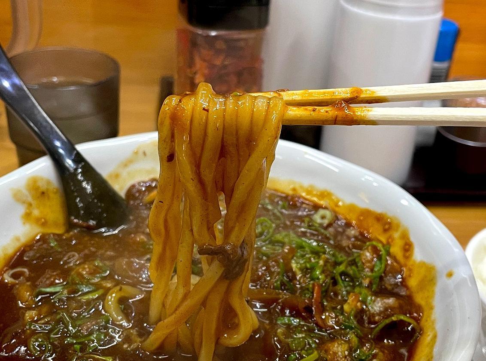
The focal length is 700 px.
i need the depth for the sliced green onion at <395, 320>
I'd say 35 cm.
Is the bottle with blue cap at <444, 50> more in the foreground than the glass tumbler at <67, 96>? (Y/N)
N
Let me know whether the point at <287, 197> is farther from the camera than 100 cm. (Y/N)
N
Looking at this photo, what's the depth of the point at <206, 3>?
It's roughly 44 cm from the lens.
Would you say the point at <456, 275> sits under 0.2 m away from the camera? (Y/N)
N
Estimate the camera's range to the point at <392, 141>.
Depth: 46 cm.
